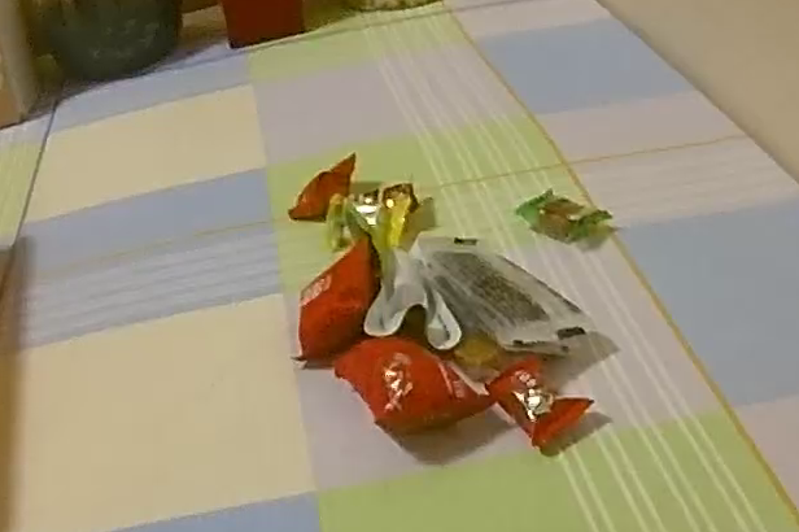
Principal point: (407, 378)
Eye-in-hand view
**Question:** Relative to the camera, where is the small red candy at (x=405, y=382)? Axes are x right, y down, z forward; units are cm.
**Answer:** -0.5, -0.2, 39.6

